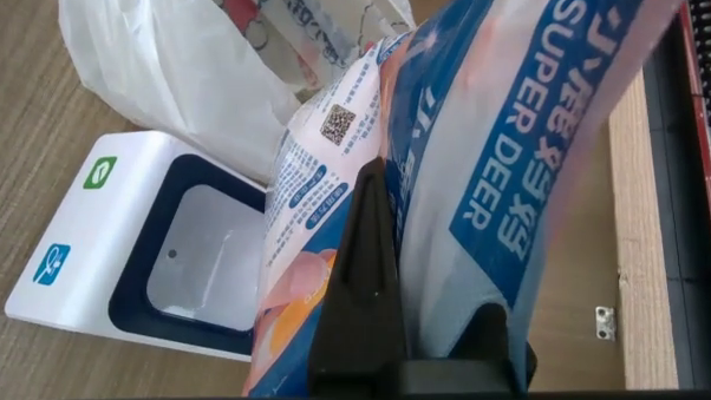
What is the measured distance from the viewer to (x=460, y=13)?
0.072 metres

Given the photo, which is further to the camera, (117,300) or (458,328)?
(117,300)

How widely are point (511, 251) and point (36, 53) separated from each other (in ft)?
0.764

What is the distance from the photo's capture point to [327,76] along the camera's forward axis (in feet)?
1.205

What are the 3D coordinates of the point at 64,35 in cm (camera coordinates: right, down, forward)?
(-14.7, -8.3, 19.3)

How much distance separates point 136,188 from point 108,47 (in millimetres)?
70

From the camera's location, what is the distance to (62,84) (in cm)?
19.4

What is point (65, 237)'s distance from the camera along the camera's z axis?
6.80 inches

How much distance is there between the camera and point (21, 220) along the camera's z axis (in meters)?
0.182

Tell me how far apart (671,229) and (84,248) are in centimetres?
206.0

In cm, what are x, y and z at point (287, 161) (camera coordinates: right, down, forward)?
(-2.5, -1.5, 14.4)

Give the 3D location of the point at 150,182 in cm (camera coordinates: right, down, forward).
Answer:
(-9.2, -0.8, 17.4)

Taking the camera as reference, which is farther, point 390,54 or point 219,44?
point 219,44

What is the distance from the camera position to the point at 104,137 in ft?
0.651

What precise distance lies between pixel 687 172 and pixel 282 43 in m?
1.946

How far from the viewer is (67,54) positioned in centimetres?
19.6

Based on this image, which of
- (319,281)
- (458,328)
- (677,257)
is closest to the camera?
(458,328)

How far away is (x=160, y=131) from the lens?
0.635ft

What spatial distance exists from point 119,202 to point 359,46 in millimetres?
287

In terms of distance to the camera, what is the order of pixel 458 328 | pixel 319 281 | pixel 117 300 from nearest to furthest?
pixel 458 328 < pixel 319 281 < pixel 117 300

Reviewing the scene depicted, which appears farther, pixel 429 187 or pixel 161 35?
pixel 161 35

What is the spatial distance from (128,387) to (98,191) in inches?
4.65

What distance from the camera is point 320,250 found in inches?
4.39
